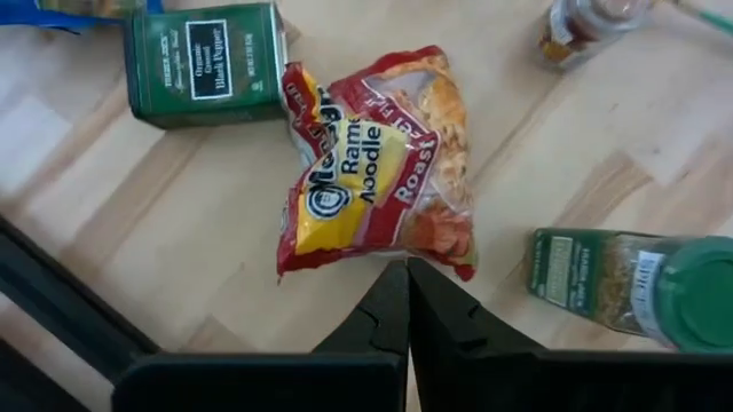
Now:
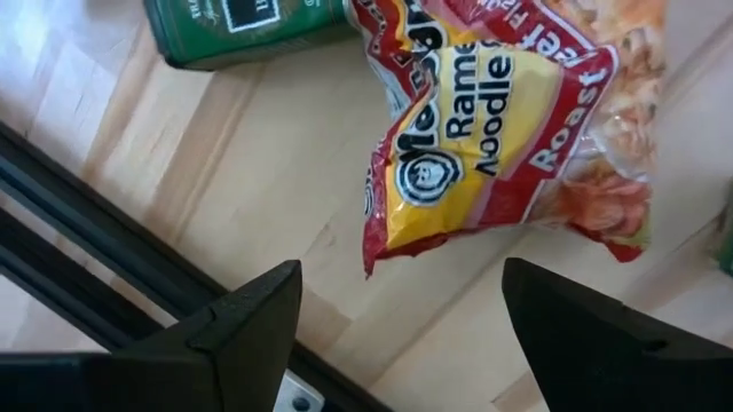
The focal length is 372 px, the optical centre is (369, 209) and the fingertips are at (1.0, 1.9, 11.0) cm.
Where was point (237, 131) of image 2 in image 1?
[177, 178]
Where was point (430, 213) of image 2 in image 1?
[328, 226]
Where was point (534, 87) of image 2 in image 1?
[394, 147]
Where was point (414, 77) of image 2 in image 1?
[322, 145]
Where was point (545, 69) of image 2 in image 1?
[401, 136]
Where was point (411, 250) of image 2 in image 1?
[314, 261]
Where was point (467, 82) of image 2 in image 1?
[355, 139]
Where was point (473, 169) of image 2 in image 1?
[359, 197]
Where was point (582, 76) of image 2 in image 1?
[421, 142]
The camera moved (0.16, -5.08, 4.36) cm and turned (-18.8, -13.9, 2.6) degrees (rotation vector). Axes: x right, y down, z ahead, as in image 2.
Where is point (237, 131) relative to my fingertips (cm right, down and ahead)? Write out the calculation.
Match in image 1: (177, 178)
Lens distortion: small
Without the rotation = (177, 178) rotated by (18.8, 13.9, -2.6) degrees = (267, 62)
Shift in y = 62 - 131 = -69 px
Pixels from centre = 62 - 209 = -147 px
Depth = (focal length · move down - pixels from centre · move ahead) / shift = (372 · (-5.08) - (-147) · 4.36) / (-69) = (-1889.76 - (-640.92)) / (-69) = -1248.84 / (-69) = 18.1 cm
Right of the camera = (x - centre x) · depth / focal length = (237 - 369) · 18.1 / 372 = -6.4 cm
Down from the camera = (y - centre y) · depth / focal length = (131 - 209) · 18.1 / 372 = -3.8 cm
Offset = (right, down, depth) - fingertips = (-6.4, -3.8, 18.1) - (1.0, 1.9, 11.0) = (-7.4, -5.7, 7.1) cm
Would the fingertips close on that exact spot? no
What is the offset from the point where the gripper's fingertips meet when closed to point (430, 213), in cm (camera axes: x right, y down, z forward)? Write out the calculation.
Match in image 1: (328, 226)
Lens distortion: small
Without the rotation = (328, 226) rotated by (18.8, 13.9, -2.6) degrees = (418, 100)
Shift in y = 100 - 213 = -113 px
Pixels from centre = 100 - 209 = -109 px
Depth = (focal length · move down - pixels from centre · move ahead) / shift = (372 · (-5.08) - (-109) · 4.36) / (-113) = (-1889.76 - (-475.24)) / (-113) = -1414.52 / (-113) = 12.5 cm
Right of the camera = (x - centre x) · depth / focal length = (430 - 369) · 12.5 / 372 = 2.0 cm
Down from the camera = (y - centre y) · depth / focal length = (213 - 209) · 12.5 / 372 = 0.1 cm
Offset = (right, down, depth) - fingertips = (2.0, 0.1, 12.5) - (1.0, 1.9, 11.0) = (1.0, -1.8, 1.5) cm
Would the fingertips close on that exact spot? no
